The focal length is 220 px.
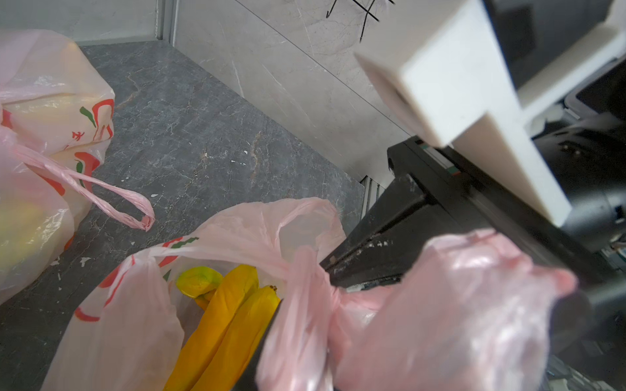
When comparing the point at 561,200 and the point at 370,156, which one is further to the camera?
the point at 370,156

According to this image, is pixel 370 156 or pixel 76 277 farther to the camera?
pixel 370 156

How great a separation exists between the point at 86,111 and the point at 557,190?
0.38 m

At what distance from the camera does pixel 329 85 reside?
60.9 cm

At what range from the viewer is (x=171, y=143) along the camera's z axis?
16.31 inches

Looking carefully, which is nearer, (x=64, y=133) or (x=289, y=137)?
(x=64, y=133)

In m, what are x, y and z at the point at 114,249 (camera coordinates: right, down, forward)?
(-0.249, 0.063, 0.278)

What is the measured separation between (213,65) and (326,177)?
0.48m

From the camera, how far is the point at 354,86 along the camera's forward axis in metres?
0.59

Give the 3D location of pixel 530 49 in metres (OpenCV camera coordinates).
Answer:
(0.049, -0.031, 0.049)

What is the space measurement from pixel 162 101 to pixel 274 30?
0.33 meters

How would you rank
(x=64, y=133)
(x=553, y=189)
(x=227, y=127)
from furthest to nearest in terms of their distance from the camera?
(x=227, y=127) > (x=64, y=133) > (x=553, y=189)

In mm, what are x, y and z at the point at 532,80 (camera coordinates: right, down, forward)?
(53, -26, 53)

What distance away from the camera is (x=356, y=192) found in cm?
64.6

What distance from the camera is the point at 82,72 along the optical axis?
248 millimetres

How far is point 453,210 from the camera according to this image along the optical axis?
89 millimetres

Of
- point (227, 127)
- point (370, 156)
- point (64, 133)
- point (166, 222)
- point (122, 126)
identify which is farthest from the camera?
point (370, 156)

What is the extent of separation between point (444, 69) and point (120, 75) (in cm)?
61.8

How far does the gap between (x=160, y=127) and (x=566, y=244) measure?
0.53m

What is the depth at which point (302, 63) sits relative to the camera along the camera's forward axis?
1.957 ft

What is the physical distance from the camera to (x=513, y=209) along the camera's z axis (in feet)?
0.27

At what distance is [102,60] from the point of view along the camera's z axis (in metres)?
0.44

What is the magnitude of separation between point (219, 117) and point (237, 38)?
0.25 metres
